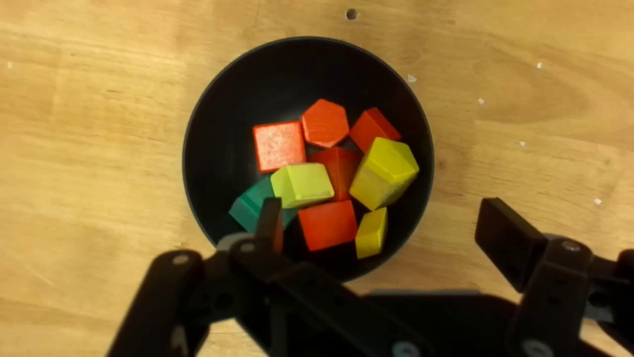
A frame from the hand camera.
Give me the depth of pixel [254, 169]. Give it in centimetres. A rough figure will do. About 31 centimetres.
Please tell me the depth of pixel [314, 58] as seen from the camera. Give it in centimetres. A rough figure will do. I'd estimate 27 centimetres.
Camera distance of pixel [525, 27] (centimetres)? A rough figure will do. It's 32 centimetres away.
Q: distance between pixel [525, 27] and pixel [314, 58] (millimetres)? Roughly 194 millimetres in a straight line.
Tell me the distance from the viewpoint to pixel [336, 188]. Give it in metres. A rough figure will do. I'd estimate 0.27 metres.
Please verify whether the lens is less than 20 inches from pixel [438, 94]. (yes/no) yes
